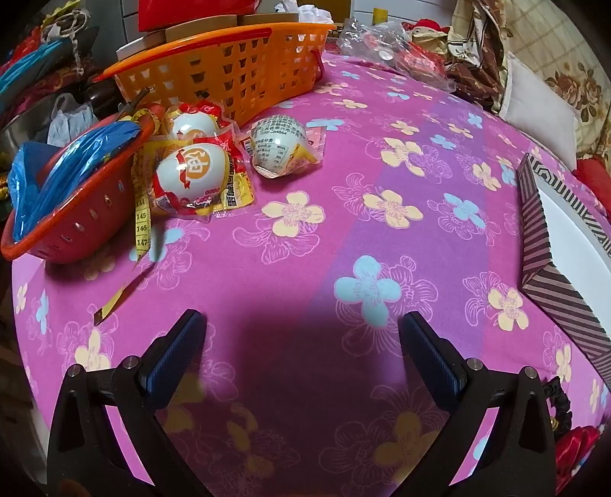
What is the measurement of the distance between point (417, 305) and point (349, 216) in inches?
2.85

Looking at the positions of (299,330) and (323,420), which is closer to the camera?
(323,420)

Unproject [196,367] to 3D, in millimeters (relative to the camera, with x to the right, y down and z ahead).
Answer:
(-52, 58, 98)

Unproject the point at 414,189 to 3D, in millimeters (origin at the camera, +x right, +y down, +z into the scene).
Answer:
(92, -50, 173)

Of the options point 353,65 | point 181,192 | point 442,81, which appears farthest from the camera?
point 442,81

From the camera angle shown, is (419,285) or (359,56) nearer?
(419,285)

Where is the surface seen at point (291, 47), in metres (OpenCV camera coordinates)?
(-0.013, -0.253, 0.213)

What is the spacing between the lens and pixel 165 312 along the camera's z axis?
0.114 metres

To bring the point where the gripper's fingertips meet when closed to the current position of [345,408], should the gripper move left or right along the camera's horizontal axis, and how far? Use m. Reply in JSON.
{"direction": "right", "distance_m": 0.020}

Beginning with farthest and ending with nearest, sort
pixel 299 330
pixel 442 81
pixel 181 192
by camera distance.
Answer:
pixel 442 81 → pixel 181 192 → pixel 299 330

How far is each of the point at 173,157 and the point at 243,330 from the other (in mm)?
116

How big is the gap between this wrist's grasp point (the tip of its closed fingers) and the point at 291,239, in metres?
0.044

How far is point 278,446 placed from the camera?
0.255 ft

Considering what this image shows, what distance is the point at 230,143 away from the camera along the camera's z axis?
157 mm

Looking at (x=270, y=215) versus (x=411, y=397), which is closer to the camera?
(x=411, y=397)

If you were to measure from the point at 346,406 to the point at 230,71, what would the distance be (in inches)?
10.32

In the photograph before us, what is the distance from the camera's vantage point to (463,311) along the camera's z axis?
0.373ft

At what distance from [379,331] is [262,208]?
108mm

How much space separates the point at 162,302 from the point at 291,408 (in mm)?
91

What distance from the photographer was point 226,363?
10.1 cm

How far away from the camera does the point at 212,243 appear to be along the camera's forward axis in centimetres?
14.1

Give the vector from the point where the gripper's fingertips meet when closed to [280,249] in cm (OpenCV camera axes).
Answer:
(-1.2, -3.5, 0.8)

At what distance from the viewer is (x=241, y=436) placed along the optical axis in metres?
0.080

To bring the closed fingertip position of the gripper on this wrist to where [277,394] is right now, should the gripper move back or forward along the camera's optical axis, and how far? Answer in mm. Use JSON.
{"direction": "back", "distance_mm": 38}

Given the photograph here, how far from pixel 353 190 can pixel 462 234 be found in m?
0.091

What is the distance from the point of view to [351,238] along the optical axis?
0.471 feet

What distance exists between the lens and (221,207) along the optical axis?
0.155 meters
